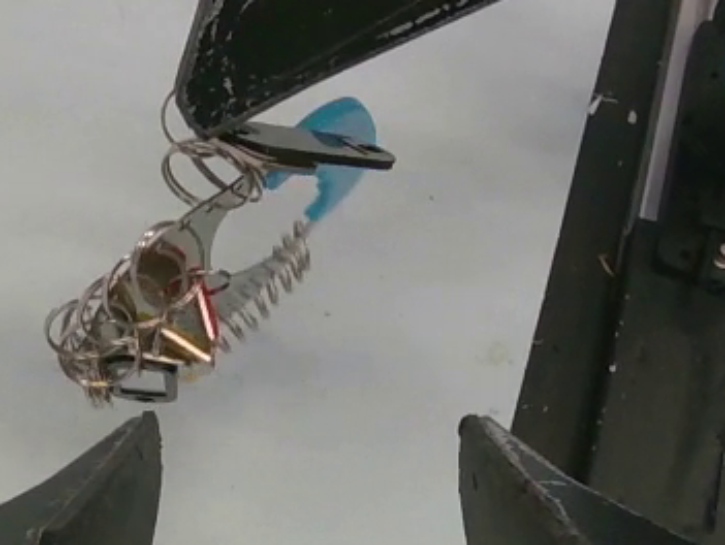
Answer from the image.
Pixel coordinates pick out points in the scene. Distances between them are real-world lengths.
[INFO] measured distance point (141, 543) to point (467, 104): 42.2 cm
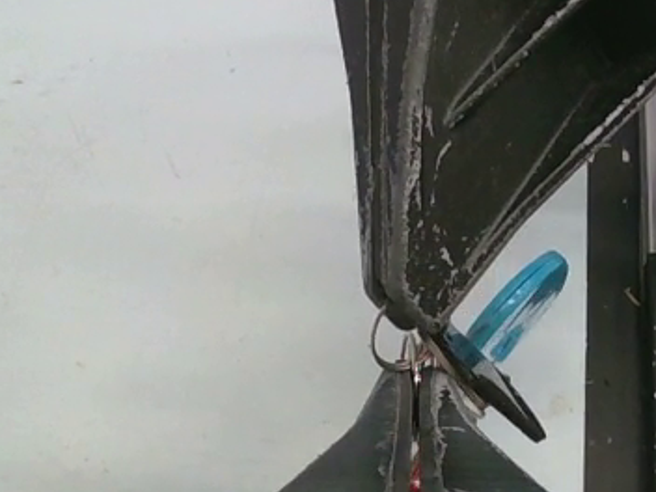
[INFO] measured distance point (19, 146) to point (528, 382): 43.5 cm
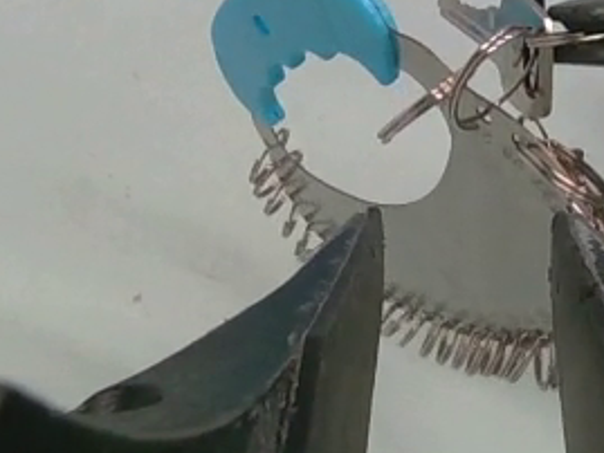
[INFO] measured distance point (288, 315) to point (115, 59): 44.9 cm
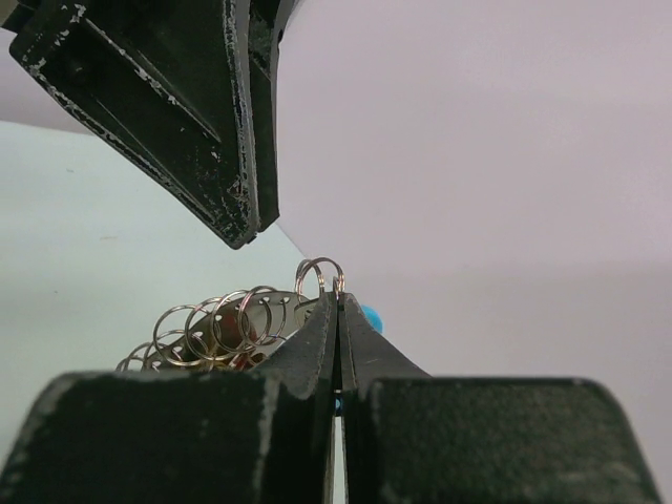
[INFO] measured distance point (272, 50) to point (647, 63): 62.3 cm
